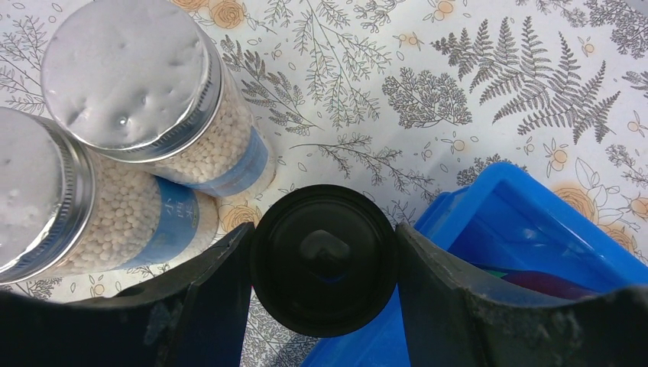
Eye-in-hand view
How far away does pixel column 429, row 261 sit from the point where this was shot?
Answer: 9.6cm.
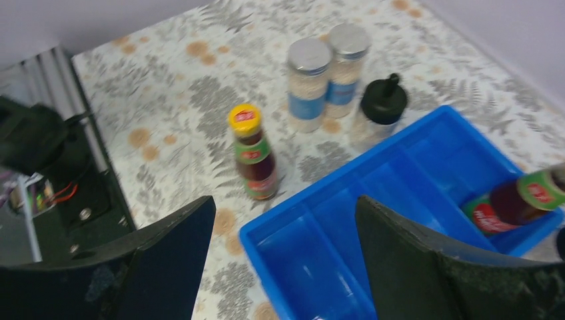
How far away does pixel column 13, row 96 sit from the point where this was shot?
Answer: 53.3cm.
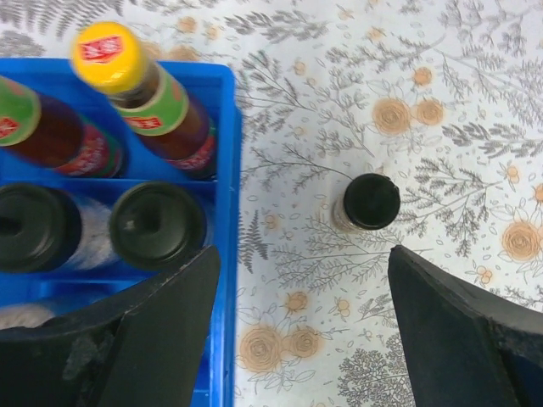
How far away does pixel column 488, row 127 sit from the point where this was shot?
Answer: 36.2cm.
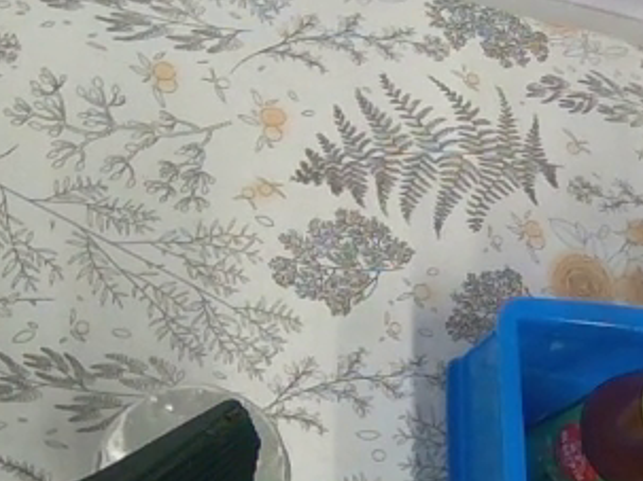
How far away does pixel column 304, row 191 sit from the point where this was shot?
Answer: 49.5cm.
